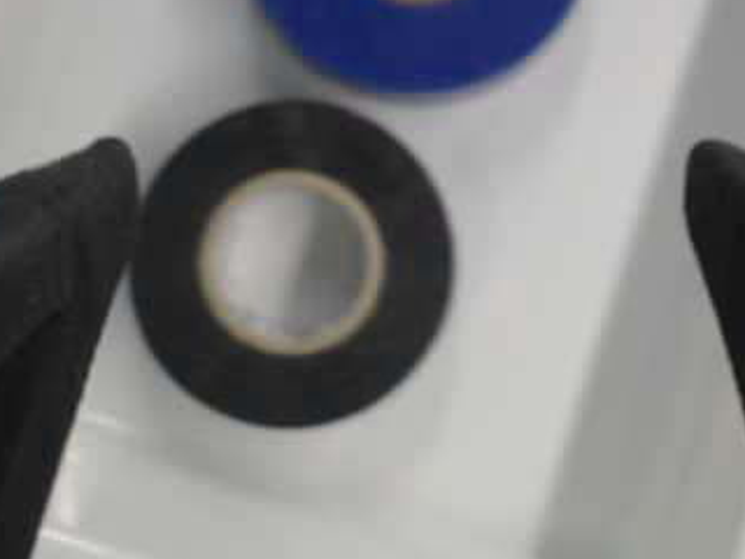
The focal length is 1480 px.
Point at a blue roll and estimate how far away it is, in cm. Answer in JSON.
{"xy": [380, 38], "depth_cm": 31.0}
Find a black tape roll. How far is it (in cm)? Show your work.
Location: (266, 387)
Edge pixels: (293, 103), (293, 425)
Apparent span = 425 − 103 = 322 px
True span ≈ 6.5 cm
Depth = focal length × true span ÷ apparent span = 1480 × 6.5 ÷ 322 = 29.9 cm
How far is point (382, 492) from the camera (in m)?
0.32
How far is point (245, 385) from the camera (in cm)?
29.8
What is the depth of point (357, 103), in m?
0.33
